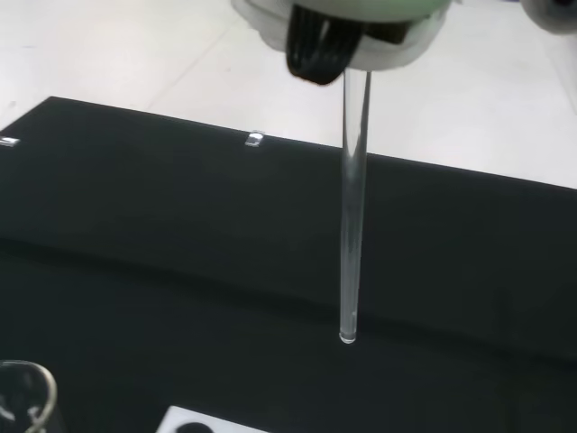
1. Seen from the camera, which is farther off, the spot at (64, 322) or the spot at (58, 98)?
spot at (58, 98)
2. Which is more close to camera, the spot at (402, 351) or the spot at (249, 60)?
spot at (402, 351)
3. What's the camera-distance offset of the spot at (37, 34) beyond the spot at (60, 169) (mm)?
2316
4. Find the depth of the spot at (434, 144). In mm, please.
2257
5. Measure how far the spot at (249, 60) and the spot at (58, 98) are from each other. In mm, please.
2204
